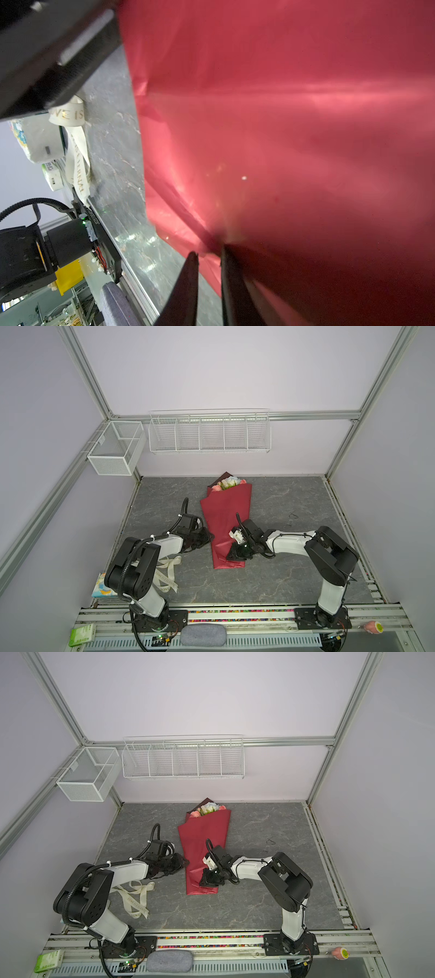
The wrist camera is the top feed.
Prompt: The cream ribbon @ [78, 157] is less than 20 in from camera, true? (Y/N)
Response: Y

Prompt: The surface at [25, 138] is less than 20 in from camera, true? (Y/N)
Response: Y

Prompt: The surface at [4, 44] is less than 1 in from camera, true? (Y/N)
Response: N

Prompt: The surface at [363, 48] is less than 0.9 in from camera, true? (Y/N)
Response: N

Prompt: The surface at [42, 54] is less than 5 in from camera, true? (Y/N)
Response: Y

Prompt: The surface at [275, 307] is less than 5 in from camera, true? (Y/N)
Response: Y

